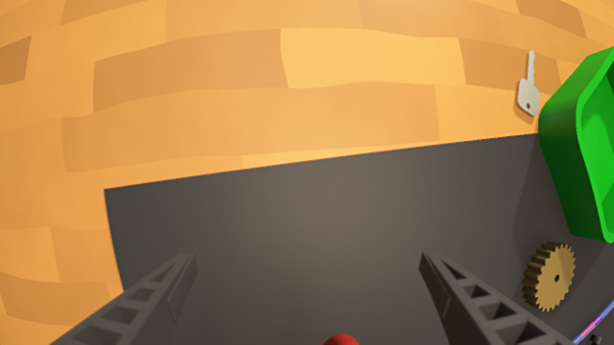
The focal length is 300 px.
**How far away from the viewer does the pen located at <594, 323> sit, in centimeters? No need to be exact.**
16 cm

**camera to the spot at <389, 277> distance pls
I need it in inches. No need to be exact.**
6 in

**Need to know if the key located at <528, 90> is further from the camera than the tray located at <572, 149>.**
yes

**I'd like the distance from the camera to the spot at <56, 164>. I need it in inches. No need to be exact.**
5 in

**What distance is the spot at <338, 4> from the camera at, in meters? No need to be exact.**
0.14 m

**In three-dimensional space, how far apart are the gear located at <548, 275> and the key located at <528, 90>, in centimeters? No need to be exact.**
12 cm

